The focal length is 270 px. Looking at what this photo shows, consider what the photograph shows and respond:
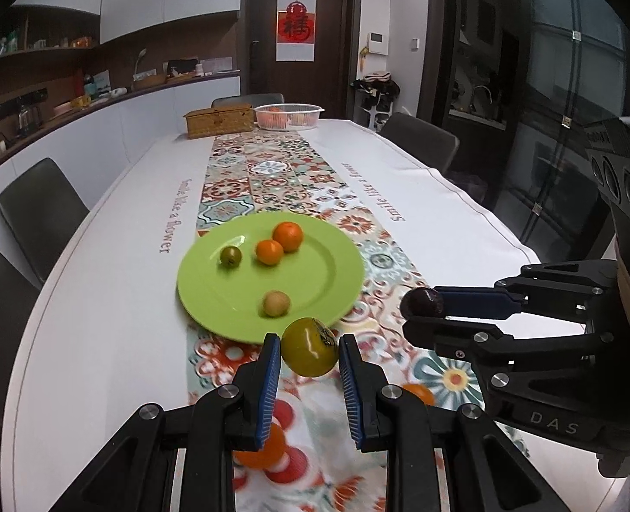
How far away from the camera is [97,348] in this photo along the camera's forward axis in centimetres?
21.6

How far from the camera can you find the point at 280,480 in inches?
5.84

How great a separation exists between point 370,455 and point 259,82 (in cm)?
248.1

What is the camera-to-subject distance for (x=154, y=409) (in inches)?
2.36

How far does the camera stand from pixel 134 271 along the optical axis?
316mm

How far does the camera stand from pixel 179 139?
0.877 m

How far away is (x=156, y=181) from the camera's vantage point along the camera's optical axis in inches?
21.83

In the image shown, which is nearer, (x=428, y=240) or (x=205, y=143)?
(x=428, y=240)

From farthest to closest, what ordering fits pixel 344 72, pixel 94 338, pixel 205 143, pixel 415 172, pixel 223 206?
pixel 344 72, pixel 205 143, pixel 415 172, pixel 223 206, pixel 94 338

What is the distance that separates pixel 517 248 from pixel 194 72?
2.152 m

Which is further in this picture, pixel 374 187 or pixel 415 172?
pixel 415 172

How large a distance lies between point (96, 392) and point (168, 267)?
0.636 feet

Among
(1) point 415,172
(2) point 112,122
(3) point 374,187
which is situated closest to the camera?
(3) point 374,187

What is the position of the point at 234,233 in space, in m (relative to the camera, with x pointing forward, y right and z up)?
(0.359, -0.111, 0.032)

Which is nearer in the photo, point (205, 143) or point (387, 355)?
point (387, 355)

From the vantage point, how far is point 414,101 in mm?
1693

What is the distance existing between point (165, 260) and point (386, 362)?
0.313 metres

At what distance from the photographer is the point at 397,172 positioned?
0.624 metres

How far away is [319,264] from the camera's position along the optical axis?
33.3cm

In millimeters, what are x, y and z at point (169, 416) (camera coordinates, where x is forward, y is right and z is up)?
(64, -46, -50)

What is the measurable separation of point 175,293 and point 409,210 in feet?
1.339

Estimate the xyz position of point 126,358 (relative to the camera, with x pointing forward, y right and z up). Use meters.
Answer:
(0.215, -0.198, -0.104)

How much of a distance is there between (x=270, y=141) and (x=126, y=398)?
30.63 inches
